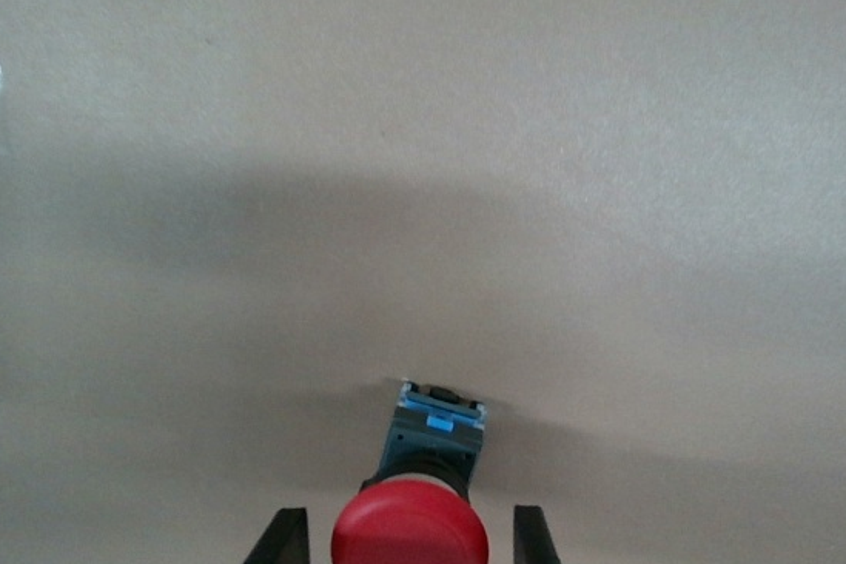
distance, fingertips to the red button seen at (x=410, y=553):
2.3 cm
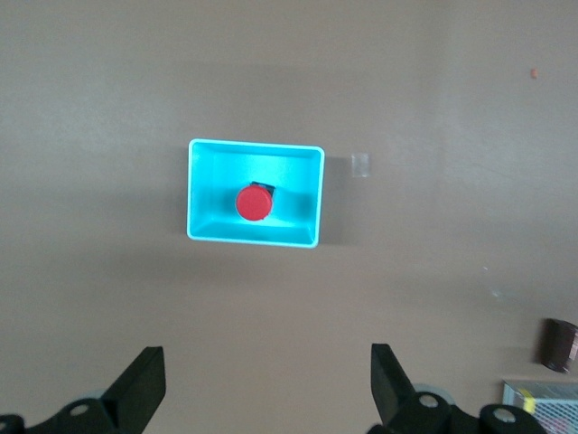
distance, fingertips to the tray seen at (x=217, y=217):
30.6 cm
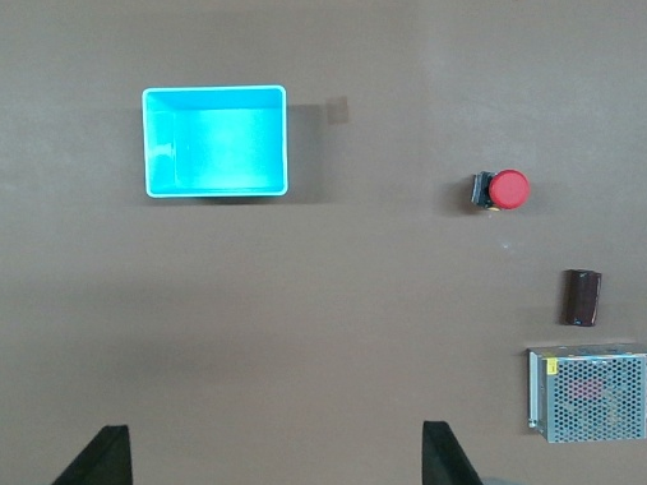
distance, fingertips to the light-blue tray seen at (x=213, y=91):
40.5 cm
